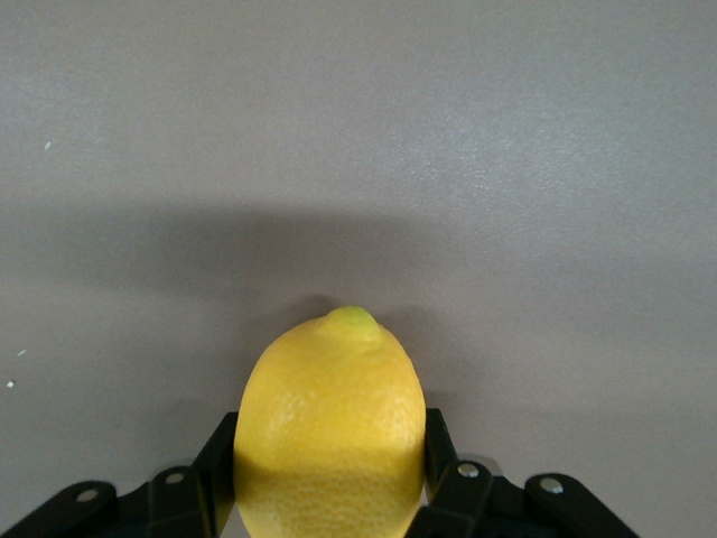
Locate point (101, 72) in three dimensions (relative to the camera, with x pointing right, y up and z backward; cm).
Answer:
(-9.6, 7.3, -15.8)

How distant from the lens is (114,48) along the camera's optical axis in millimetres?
156

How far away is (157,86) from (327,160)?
6.8 centimetres

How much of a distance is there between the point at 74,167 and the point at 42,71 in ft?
0.117

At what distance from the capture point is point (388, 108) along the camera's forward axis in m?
0.157

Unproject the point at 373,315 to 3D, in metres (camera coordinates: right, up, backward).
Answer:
(0.005, -0.017, -0.169)

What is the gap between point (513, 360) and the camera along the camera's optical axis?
0.557 feet

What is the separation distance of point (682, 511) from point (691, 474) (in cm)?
1.7

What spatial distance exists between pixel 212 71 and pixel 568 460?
0.205 metres

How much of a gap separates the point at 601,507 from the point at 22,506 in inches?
8.87

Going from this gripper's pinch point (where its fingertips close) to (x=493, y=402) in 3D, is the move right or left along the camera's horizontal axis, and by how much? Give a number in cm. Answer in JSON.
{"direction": "right", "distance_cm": 6.4}

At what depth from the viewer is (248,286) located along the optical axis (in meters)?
0.169

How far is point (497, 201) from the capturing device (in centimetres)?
16.0

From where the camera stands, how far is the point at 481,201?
0.161 m

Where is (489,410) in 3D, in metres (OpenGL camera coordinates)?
(0.051, -0.056, -0.173)

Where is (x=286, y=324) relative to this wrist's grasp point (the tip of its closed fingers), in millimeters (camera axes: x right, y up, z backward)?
(-19, 39, -7)

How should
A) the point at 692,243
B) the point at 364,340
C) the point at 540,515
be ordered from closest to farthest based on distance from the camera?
the point at 540,515 → the point at 364,340 → the point at 692,243

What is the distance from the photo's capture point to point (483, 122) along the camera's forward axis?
0.513 feet

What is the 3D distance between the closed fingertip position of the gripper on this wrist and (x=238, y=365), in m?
0.045

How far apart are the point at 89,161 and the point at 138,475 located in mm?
131

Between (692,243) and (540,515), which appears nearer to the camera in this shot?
(540,515)

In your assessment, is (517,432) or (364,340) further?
(517,432)

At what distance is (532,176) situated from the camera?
159mm

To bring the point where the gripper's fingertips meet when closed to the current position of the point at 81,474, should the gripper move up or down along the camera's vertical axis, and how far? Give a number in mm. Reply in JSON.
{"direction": "down", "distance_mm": 28}

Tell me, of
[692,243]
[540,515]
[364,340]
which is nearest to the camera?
[540,515]

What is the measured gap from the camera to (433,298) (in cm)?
16.7
